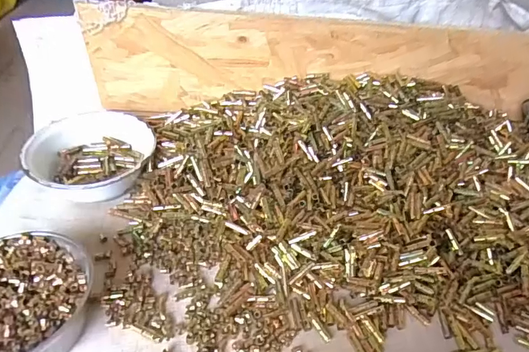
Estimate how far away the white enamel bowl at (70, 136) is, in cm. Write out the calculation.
Endpoints: (19, 154), (152, 154)
Physical span ≈ 20.3 cm
Span in the image = 152 − 19 = 133 px
Focal length ≈ 410 px
Depth = focal length × physical span ÷ span in the image = 410 × 20.3 ÷ 133 = 62.6 cm
